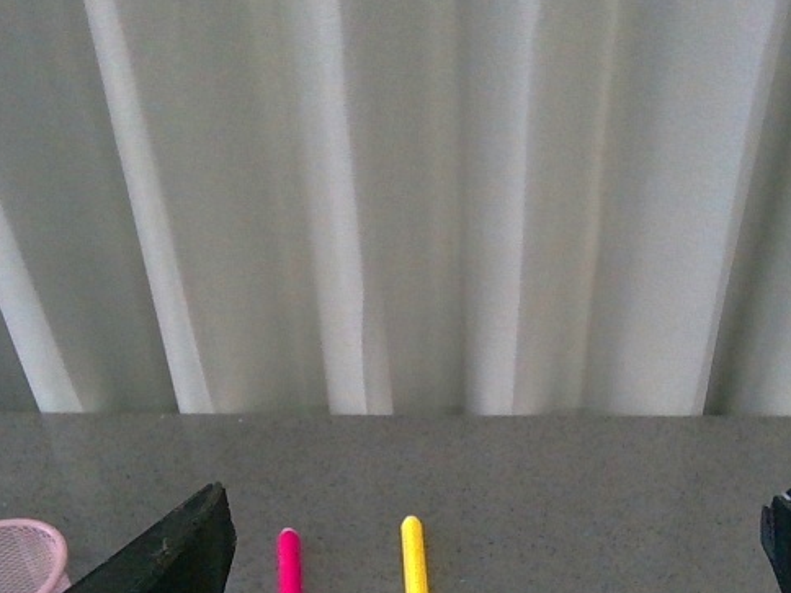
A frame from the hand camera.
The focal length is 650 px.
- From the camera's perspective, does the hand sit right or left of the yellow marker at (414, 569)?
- right
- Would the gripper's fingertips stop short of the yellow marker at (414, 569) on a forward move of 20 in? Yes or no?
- no
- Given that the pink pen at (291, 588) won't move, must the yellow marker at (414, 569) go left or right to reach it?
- left
